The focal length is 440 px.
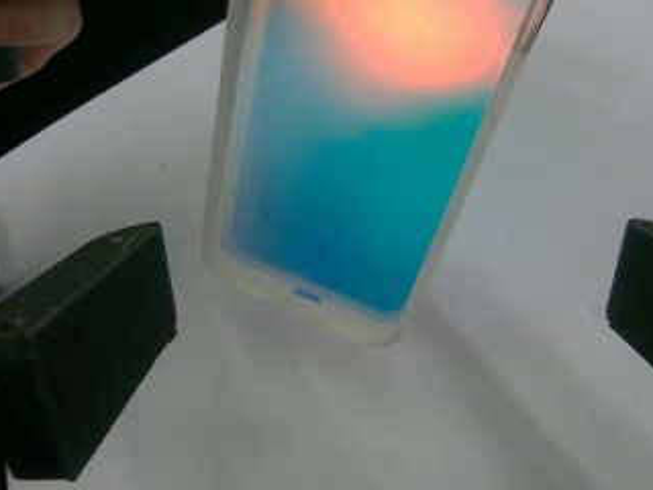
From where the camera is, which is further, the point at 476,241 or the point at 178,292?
the point at 178,292

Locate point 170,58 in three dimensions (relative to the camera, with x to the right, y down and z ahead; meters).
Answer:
(-0.144, -0.174, 0.421)

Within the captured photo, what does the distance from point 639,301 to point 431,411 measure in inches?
4.01

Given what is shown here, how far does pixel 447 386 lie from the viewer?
0.547ft

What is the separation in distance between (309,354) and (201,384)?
0.174ft

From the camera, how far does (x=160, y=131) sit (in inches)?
13.73

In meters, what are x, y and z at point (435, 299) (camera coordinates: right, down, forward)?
(0.048, 0.024, 0.190)

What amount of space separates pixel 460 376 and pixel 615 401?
0.053 meters

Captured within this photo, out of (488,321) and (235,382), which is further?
(235,382)

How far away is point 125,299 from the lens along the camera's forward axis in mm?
74

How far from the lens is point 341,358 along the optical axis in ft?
0.621

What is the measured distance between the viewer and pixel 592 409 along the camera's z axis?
145 mm

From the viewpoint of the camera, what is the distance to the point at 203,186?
0.292 m

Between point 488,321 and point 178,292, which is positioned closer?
point 488,321

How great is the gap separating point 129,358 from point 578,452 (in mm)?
142

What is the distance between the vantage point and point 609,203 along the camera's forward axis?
0.612 ft

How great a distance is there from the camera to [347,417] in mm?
174

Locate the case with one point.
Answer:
(366, 154)
